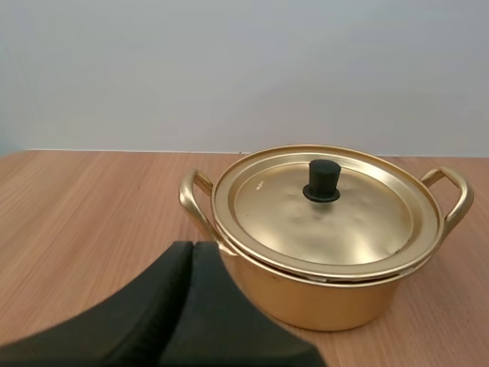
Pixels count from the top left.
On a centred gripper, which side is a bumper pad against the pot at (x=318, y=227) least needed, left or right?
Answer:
Left
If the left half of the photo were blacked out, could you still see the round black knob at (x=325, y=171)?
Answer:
Yes
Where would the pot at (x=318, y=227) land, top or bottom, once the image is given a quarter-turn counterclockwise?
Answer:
Top
